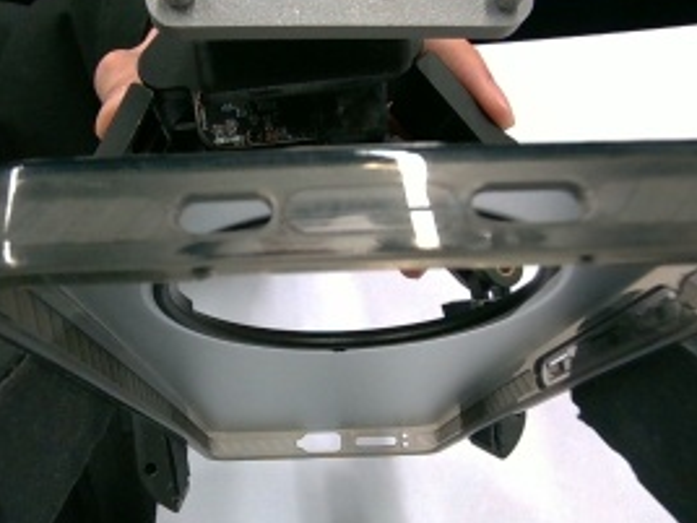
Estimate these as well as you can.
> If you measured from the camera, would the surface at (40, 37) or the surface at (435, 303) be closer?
surface at (40, 37)
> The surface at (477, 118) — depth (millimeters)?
146
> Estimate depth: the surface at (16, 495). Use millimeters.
66
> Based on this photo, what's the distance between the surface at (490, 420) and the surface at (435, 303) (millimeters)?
186
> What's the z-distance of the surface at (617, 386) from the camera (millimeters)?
91
